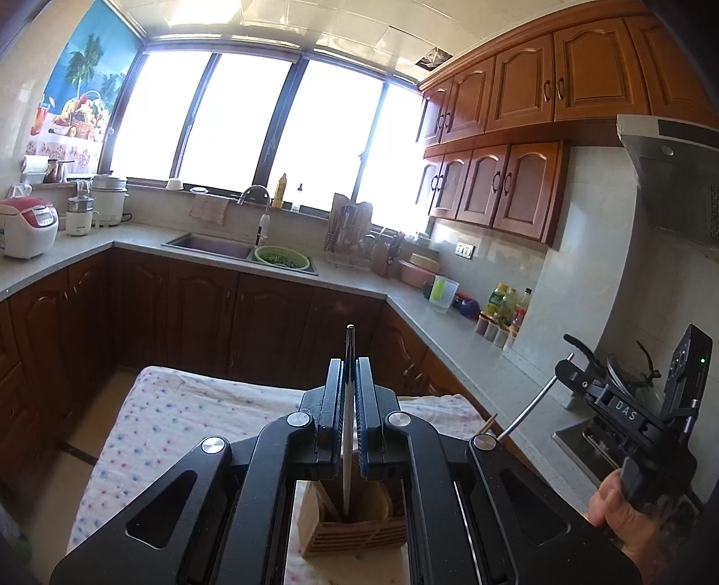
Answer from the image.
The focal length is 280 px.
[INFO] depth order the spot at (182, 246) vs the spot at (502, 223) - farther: The spot at (182, 246).
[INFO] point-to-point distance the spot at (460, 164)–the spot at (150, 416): 5.5 ft.
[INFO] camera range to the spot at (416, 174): 5.9 ft.
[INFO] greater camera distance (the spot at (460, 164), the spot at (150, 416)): The spot at (460, 164).
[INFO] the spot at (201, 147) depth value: 5.1 ft.
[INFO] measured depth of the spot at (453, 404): 2.1 ft.
